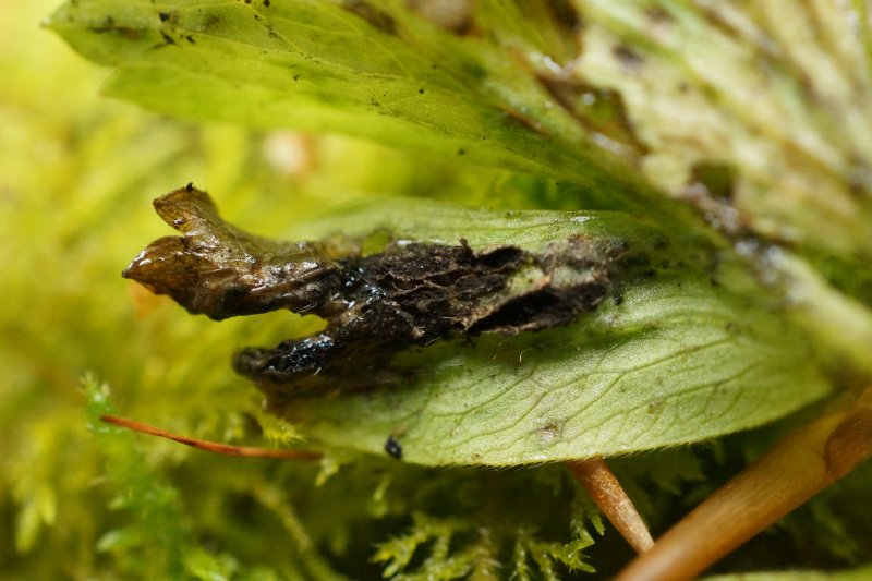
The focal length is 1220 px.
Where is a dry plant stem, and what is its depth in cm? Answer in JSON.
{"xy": [212, 444], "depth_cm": 5.0}
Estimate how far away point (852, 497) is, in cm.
5.0
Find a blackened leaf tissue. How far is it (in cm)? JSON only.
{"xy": [363, 290], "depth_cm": 4.6}
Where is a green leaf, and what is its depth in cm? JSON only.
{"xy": [579, 366], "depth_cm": 4.5}
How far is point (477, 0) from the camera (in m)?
0.04
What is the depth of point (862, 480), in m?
0.05
